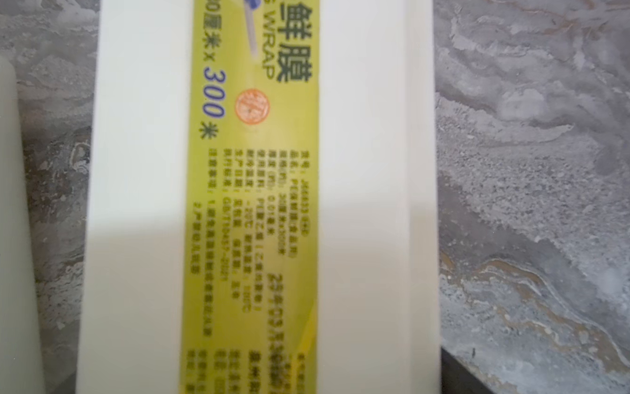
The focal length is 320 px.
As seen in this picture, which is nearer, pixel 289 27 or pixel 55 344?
pixel 289 27

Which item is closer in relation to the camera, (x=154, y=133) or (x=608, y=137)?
(x=154, y=133)

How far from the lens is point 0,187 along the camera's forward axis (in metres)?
0.121

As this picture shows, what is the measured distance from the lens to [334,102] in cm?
7.2

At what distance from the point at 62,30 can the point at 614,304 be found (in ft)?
1.080

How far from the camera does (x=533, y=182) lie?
184mm

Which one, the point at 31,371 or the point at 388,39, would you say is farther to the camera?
the point at 31,371

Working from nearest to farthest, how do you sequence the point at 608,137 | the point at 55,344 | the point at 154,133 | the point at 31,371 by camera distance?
1. the point at 154,133
2. the point at 31,371
3. the point at 55,344
4. the point at 608,137

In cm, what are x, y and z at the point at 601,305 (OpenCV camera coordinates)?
(14.3, 5.1, 18.5)

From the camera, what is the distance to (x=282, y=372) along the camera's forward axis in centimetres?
6.7

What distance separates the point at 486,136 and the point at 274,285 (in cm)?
15.8

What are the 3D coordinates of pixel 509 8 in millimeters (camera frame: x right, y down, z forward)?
(104, -96, 185)

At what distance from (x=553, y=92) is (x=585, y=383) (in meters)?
0.139

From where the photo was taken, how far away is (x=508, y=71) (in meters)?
0.184

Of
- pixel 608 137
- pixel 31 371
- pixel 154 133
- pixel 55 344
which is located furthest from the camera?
pixel 608 137

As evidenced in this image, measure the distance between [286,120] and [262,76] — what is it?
11mm

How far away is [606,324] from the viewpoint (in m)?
0.185

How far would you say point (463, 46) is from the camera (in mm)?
183

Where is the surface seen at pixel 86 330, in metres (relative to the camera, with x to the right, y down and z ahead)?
(-0.047, 0.026, 0.060)

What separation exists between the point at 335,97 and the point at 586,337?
19.2 centimetres

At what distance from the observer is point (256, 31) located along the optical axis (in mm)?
69

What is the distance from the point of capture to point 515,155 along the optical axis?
18.3cm

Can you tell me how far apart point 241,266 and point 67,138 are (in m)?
0.163
